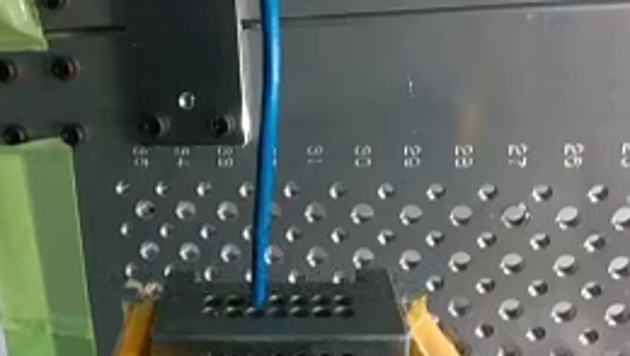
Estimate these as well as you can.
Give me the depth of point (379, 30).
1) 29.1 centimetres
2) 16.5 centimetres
1
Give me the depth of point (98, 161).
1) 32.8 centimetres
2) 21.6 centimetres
1
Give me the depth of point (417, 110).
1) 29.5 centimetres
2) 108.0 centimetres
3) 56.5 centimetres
1
